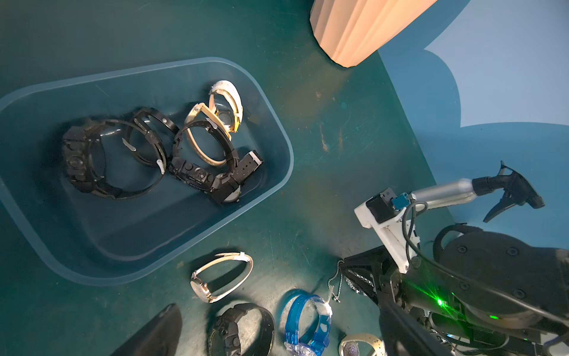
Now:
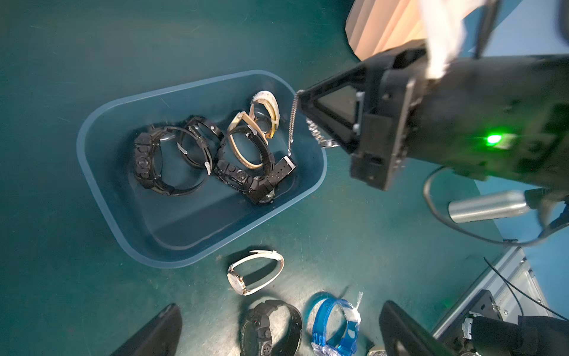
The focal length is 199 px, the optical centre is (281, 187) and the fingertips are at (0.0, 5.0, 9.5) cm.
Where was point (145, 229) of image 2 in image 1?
[86, 240]
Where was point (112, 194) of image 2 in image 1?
[35, 202]
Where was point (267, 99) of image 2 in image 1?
[227, 90]
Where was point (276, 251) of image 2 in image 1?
[244, 252]
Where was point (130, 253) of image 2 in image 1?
[62, 273]
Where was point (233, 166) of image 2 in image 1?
[190, 164]
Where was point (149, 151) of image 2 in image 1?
[83, 148]
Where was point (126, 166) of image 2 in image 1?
[57, 168]
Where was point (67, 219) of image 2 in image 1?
out of view
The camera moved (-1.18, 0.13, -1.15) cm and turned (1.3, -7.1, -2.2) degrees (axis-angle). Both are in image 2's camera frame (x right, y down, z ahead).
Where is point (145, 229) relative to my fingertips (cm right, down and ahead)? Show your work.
Same point in image 1: (86, 240)
Lens distortion: small
Corrected for the turn = (86, 240) rotated by (-1.3, 7.1, 2.2) degrees = (127, 233)
Disparity in x = 127 - 145 = -18 px
Pixels from centre = 127 - 281 = -154 px
Depth = (focal length × move right - pixels from centre × move ahead) / disparity = (199 × (-1.18) - (-154) × (-1.15)) / (-18) = (-234.82 - 177.1) / (-18) = -411.92 / (-18) = 22.9 cm
Right of the camera ≈ -15.7 cm
Down from the camera ≈ 4.5 cm
From the fingertips = (right, down, depth) - fingertips = (-15.7, 4.5, 22.9) - (0.0, 5.0, 9.5) = (-15.7, -0.5, 13.4) cm
Would the fingertips close on that exact spot? no
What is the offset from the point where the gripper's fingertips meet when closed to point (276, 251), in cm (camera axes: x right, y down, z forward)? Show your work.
Same point in image 1: (244, 252)
Lens distortion: small, but non-square pixels can throw off triangulation
Depth ≈ 27.7 cm
Right of the camera ≈ -0.7 cm
Down from the camera ≈ 8.3 cm
From the fingertips = (right, down, depth) - fingertips = (-0.7, 8.3, 27.7) - (0.0, 5.0, 9.5) = (-0.7, 3.3, 18.2) cm
Would the fingertips close on that exact spot? no
